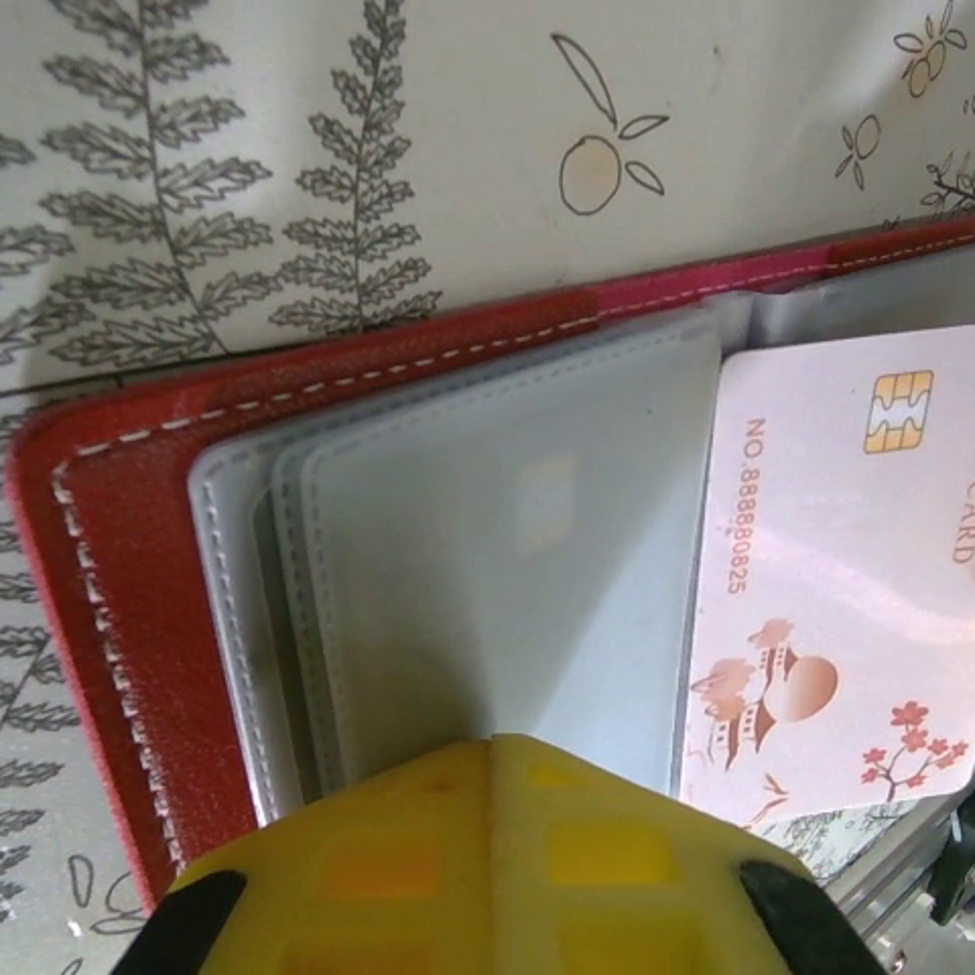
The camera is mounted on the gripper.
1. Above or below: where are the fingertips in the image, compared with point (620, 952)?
above
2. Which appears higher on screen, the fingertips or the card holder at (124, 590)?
the card holder at (124, 590)
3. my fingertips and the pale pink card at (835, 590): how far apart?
2.3 in
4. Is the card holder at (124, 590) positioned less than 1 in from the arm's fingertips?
no
